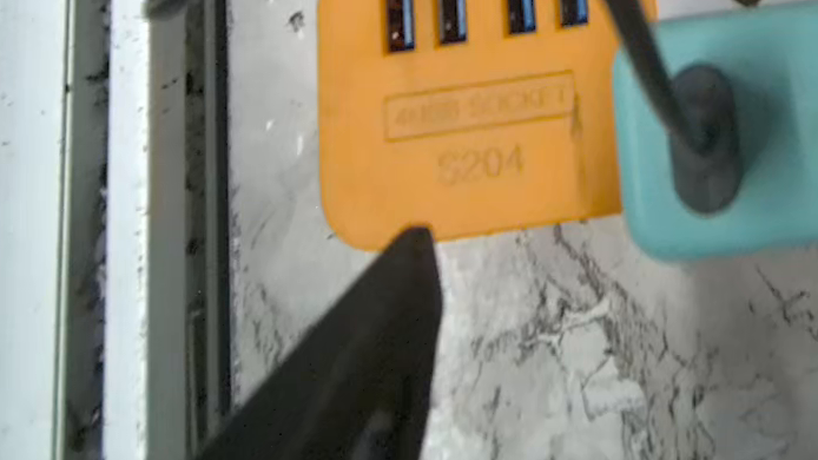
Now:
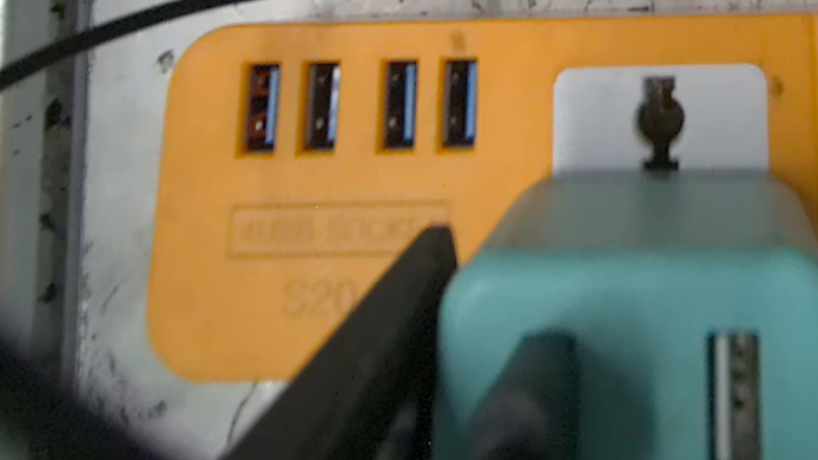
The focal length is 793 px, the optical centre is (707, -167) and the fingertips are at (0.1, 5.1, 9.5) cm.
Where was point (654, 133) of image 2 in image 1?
out of view
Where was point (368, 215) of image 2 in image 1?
[503, 90]
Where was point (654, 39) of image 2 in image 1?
out of view
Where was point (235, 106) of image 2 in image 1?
[376, 15]
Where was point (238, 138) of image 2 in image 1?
[382, 41]
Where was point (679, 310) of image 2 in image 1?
[805, 42]
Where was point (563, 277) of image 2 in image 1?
[706, 29]
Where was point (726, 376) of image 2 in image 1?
out of view
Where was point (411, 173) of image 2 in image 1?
[537, 51]
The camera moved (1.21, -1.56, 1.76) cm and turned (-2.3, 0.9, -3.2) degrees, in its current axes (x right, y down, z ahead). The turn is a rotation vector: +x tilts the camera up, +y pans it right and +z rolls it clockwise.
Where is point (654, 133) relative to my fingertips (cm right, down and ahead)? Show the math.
Same point in image 1: out of view, so can't triangulate
Depth ≈ 12.3 cm
Right of the camera ≈ -0.8 cm
Down from the camera ≈ 4.4 cm
Offset = (right, down, depth) - fingertips = (-0.8, 4.4, 12.3) - (0.1, 5.1, 9.5) = (-0.9, -0.7, 2.8) cm
Would closing now pinch that exact spot? no
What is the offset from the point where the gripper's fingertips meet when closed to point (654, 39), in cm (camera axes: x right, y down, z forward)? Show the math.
Same point in image 1: out of view, so can't triangulate
Depth ≈ 12.6 cm
Right of the camera ≈ -0.8 cm
Down from the camera ≈ 3.1 cm
Offset = (right, down, depth) - fingertips = (-0.8, 3.1, 12.6) - (0.1, 5.1, 9.5) = (-0.9, -2.0, 3.1) cm
Would closing now pinch that exact spot? no
